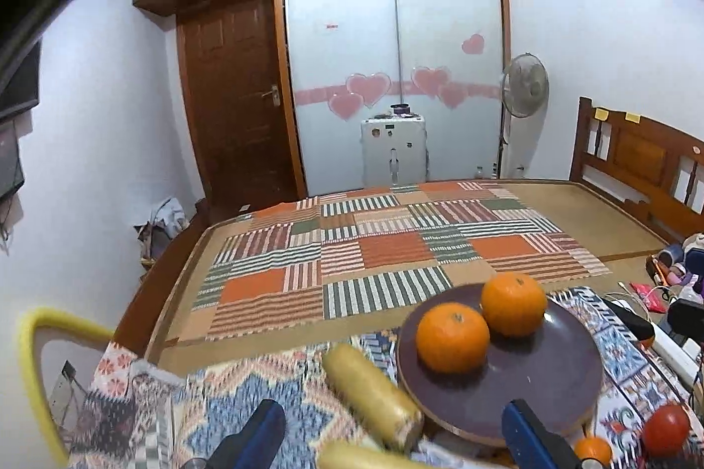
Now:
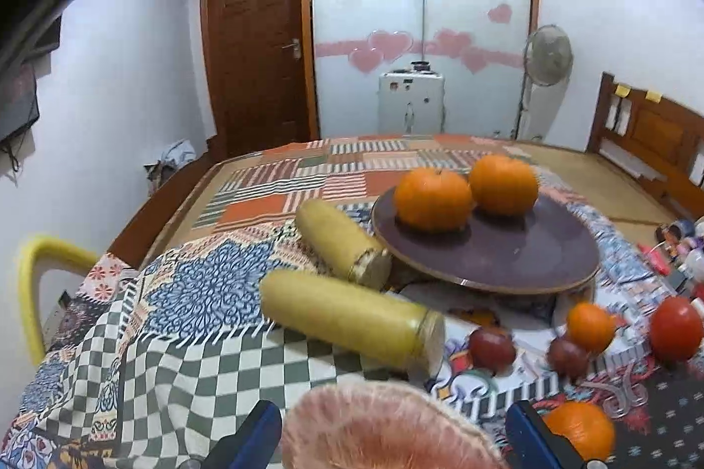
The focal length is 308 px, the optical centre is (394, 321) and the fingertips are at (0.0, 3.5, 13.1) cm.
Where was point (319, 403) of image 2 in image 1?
out of view
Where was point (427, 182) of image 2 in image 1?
[449, 334]
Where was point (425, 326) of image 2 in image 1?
out of view
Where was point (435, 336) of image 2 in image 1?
out of view
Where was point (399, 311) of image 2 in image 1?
out of view
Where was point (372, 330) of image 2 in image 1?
out of view
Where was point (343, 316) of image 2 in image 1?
out of view
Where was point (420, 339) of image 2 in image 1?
out of view
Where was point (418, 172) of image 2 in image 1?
[437, 311]
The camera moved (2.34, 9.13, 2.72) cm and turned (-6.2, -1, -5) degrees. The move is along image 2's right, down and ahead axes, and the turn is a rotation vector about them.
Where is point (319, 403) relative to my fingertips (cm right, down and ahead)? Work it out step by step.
Same point in image 1: out of view, so can't triangulate
Depth ≈ 12.9 cm
Right of the camera ≈ -3.3 cm
Down from the camera ≈ 3.6 cm
From the fingertips = (right, down, depth) - fingertips = (-3.3, 3.6, 12.9) - (0.0, 3.5, 13.1) = (-3.3, 0.1, -0.2) cm
Would closing now pinch that exact spot? maybe
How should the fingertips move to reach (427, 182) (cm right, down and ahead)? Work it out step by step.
Same point in image 1: (449, 334)
Lens distortion: too large to triangulate
Depth ≈ 21.4 cm
Right of the camera ≈ 2.5 cm
Down from the camera ≈ -10.5 cm
From the fingertips = (right, down, depth) - fingertips = (2.5, -10.5, 21.4) - (0.0, 3.5, 13.1) = (2.5, -14.0, 8.3) cm
Would closing now pinch that exact spot? no
